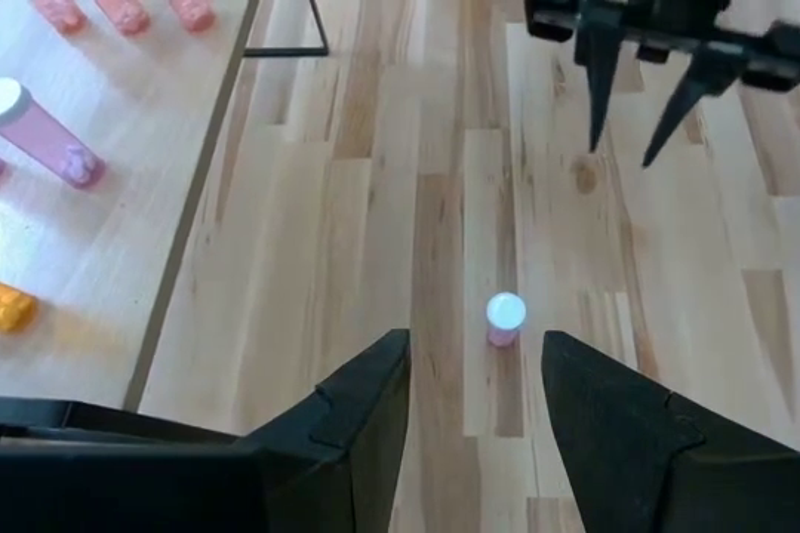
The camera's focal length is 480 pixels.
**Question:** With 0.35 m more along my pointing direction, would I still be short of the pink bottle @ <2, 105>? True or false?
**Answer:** False.

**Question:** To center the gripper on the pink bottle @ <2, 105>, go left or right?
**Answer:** Easy: left.

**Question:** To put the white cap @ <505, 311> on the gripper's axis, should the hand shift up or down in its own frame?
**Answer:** Shift down.

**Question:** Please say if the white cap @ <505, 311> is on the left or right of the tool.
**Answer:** Right, that's it.

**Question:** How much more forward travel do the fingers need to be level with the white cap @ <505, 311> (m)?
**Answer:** 0.202 m along the approach axis.

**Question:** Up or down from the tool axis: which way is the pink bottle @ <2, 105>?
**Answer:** Move the gripper up.

